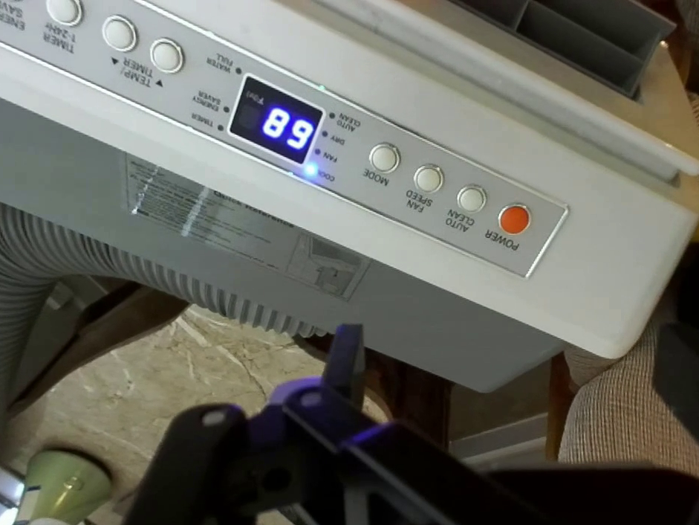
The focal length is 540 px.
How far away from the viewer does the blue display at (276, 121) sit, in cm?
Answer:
27.6 centimetres
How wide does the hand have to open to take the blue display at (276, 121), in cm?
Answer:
4.0 centimetres
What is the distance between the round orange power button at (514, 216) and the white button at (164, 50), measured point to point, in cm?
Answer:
19.3 centimetres
